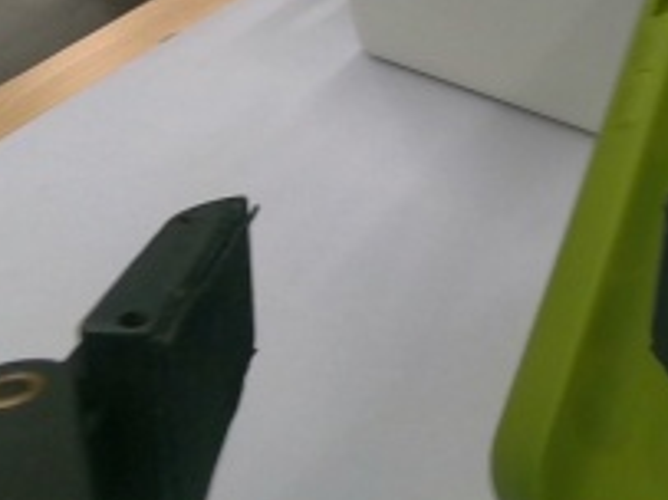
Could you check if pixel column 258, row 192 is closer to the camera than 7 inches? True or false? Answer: False.
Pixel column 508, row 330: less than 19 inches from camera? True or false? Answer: True.
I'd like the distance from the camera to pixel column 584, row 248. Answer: 6 inches.
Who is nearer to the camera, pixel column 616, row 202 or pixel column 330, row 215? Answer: Pixel column 616, row 202.
